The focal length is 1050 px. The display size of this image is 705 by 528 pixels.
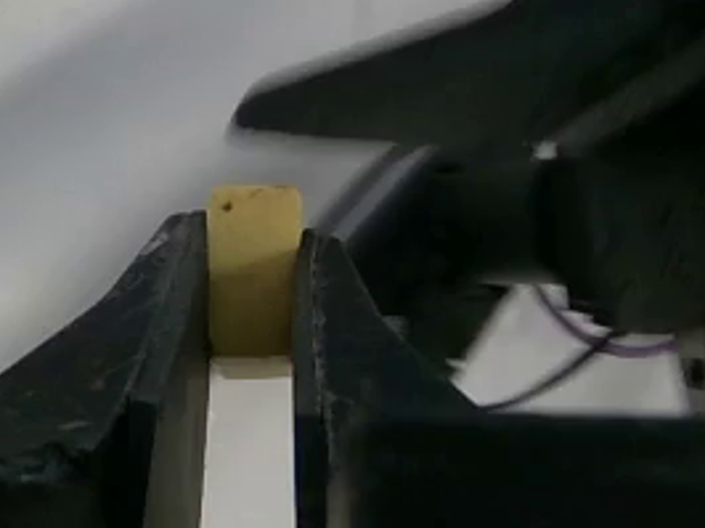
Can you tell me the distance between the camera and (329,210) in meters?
0.479

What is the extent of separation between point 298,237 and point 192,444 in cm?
3.8

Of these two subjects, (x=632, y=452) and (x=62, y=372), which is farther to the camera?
(x=62, y=372)

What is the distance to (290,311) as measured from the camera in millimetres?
137

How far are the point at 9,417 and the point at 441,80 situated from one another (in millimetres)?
103

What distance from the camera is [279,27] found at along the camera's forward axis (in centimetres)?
44.9

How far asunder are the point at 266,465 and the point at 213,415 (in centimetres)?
4.0

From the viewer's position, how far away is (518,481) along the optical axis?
1.37 inches

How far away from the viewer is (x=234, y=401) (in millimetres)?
421

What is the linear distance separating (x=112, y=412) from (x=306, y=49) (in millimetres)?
399

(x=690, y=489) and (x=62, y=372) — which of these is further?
(x=62, y=372)

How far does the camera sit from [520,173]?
0.490 m

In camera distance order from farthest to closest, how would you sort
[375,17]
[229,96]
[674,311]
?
[375,17], [229,96], [674,311]

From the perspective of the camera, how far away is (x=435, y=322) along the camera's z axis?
1.774ft

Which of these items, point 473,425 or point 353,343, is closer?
point 473,425

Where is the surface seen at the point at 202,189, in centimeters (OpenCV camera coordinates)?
(-6.0, -3.0, 41.1)

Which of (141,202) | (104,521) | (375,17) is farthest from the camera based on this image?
(375,17)

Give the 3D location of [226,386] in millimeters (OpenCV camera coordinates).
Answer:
(-50, 47, 418)

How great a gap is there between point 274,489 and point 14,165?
18.0 centimetres

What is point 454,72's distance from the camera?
0.165 metres

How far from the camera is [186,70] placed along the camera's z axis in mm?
403

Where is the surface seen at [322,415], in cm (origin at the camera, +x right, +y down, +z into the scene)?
(-0.3, 1.2, 8.4)

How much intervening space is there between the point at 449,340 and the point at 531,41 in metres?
0.402
